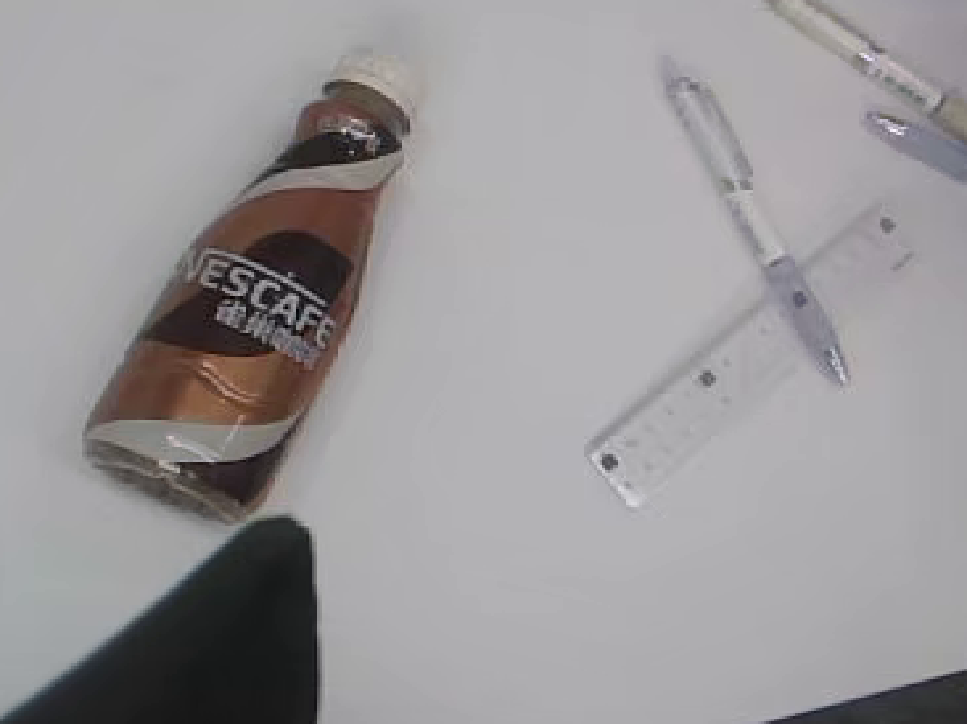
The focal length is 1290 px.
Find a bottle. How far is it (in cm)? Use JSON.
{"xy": [199, 413], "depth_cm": 38.3}
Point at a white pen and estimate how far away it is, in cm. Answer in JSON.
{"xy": [812, 17], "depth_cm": 55.0}
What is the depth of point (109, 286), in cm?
44.1
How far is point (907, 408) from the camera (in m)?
0.518
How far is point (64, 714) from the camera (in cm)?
8.5
